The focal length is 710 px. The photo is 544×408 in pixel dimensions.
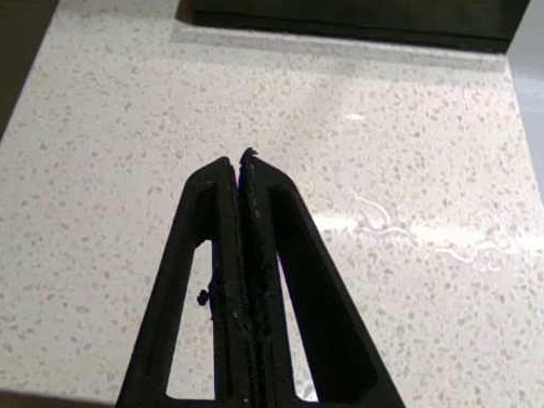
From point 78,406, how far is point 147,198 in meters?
0.12

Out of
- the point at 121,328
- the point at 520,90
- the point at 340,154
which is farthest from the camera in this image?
the point at 520,90

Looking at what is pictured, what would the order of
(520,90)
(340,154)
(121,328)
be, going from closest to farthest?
(121,328) → (340,154) → (520,90)

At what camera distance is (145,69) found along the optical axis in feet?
1.51

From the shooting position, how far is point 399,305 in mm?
360

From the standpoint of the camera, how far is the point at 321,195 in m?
0.40

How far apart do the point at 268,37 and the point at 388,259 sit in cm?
19.3

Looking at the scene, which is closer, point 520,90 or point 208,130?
point 208,130

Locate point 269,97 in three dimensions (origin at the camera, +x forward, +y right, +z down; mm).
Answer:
(450, -3, -67)

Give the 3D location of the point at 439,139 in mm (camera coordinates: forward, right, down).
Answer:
(438, 97, -38)

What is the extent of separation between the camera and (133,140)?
16.45 inches

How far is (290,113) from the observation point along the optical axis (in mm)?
442

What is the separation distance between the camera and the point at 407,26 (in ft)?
1.58

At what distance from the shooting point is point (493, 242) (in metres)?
0.39

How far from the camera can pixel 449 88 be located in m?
0.47

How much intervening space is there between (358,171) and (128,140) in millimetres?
136

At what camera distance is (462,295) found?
36.7cm

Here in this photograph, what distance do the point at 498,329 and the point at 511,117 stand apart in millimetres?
156

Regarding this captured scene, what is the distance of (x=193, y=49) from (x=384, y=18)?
0.13 meters

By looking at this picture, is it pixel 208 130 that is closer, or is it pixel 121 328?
pixel 121 328

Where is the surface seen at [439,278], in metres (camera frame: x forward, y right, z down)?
(0.371, 0.083, 0.038)

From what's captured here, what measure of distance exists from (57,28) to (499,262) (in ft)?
1.05

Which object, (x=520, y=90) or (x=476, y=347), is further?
(x=520, y=90)
